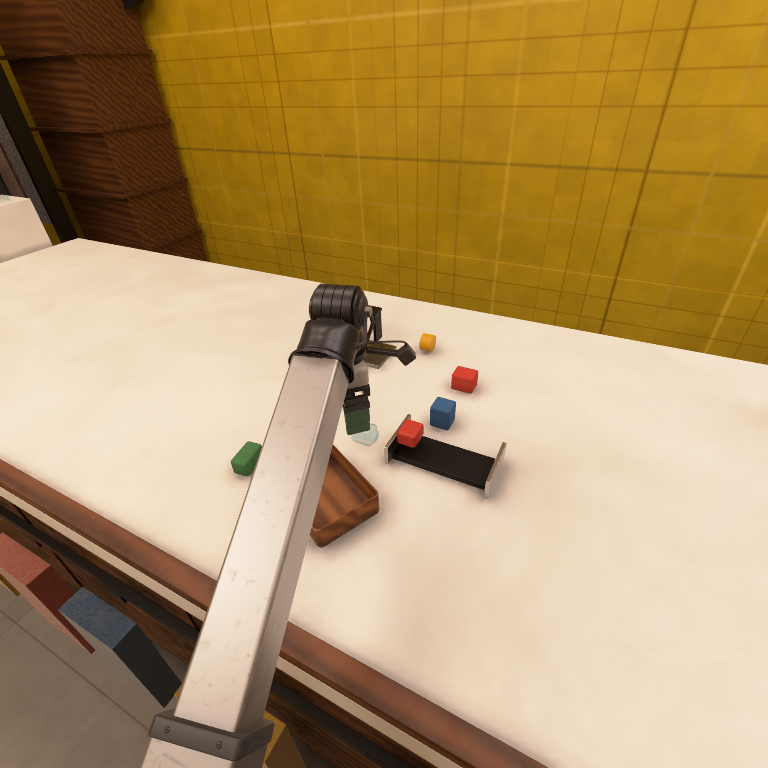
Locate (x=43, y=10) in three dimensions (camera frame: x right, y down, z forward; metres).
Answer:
(-2.195, -2.408, 2.852)

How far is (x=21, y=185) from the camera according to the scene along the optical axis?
3.236 m

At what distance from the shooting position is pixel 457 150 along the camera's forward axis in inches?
109.08

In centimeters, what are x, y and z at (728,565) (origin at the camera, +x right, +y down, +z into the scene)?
(58.9, 31.0, 75.6)

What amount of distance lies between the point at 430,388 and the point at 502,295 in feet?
7.171

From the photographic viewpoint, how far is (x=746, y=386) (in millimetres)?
1148

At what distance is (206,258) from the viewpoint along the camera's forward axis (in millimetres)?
4292

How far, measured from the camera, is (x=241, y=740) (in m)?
0.375

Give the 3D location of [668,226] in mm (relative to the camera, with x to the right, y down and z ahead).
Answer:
(1594, -882, 2478)

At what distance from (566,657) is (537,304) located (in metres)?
2.722

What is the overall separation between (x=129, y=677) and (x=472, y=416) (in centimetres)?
122.3

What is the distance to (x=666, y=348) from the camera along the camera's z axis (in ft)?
4.288

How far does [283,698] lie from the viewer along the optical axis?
0.901 meters

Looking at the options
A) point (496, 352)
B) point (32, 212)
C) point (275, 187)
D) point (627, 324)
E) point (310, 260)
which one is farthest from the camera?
point (310, 260)

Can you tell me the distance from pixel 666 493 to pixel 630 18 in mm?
2381

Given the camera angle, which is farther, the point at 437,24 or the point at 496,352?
the point at 437,24

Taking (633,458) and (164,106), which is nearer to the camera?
(633,458)

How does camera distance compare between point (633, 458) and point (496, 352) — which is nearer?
point (633, 458)

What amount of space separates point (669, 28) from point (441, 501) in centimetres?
253.4

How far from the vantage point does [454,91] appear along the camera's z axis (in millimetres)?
2603

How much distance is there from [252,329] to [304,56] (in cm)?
239.8

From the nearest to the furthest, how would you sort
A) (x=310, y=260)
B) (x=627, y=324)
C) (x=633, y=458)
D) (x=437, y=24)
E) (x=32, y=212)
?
(x=633, y=458) < (x=32, y=212) < (x=437, y=24) < (x=627, y=324) < (x=310, y=260)

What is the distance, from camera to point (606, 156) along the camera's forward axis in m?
2.435
